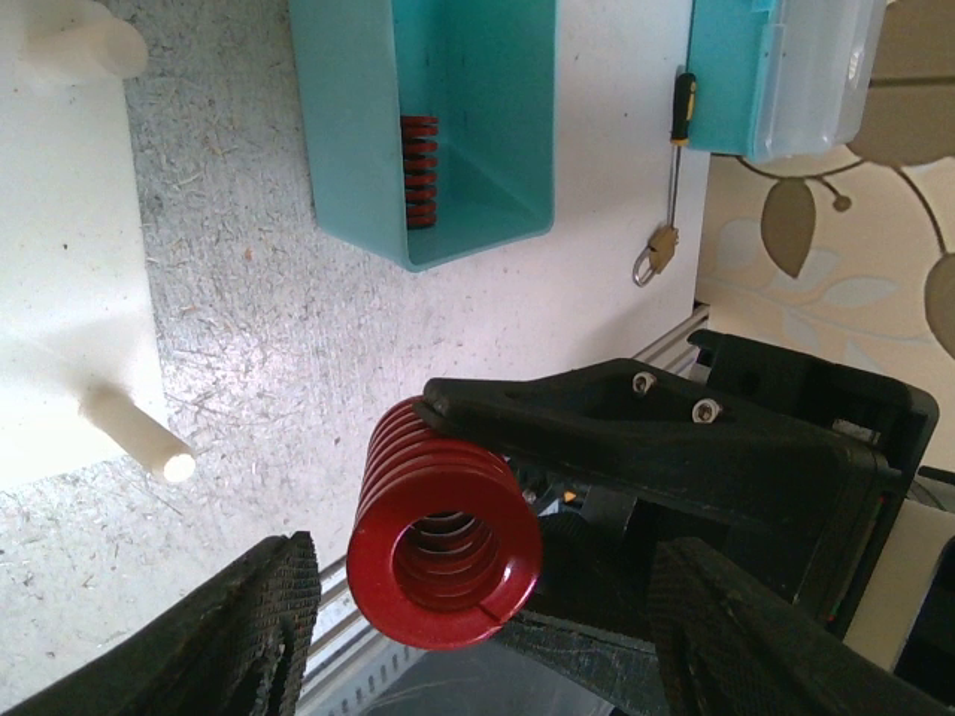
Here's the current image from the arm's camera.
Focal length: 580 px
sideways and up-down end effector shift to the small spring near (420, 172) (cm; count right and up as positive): -3.6, +3.4
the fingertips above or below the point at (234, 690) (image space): above
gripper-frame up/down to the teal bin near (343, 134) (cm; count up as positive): +5.4
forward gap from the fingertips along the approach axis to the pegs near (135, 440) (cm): 8.8
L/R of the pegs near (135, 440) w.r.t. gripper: left
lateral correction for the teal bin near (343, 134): left
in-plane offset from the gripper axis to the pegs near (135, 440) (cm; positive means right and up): -11.8, -3.3
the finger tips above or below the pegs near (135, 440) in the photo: below
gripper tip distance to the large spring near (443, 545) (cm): 1.0
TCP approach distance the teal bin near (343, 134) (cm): 18.9
